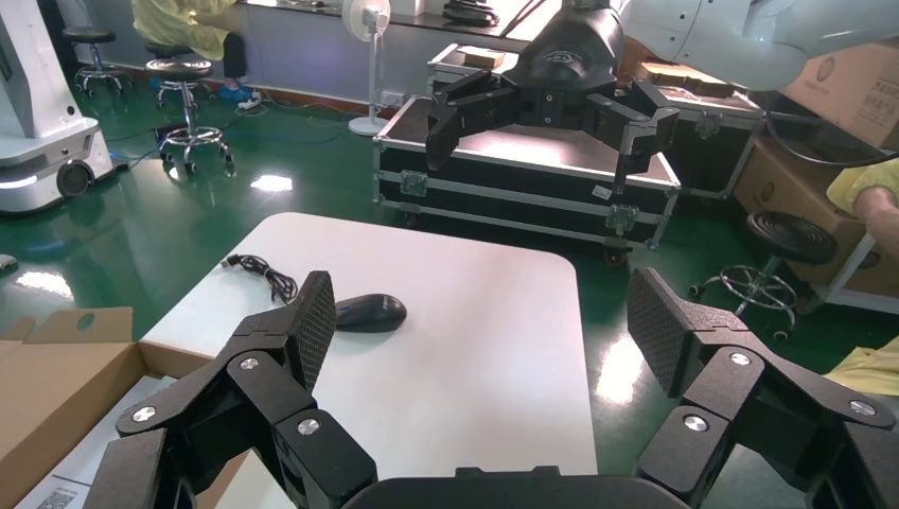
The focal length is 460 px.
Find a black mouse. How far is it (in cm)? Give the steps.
Location: (369, 313)
Edges: (371, 295), (371, 332)
Span in pixels = 332 - 295 = 37 px
True span ≈ 5.2 cm
Depth = focal length * true span / span in pixels = 460 * 5.2 / 37 = 64.6 cm
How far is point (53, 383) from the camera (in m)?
0.490
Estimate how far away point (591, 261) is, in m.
2.198
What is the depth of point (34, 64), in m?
1.981
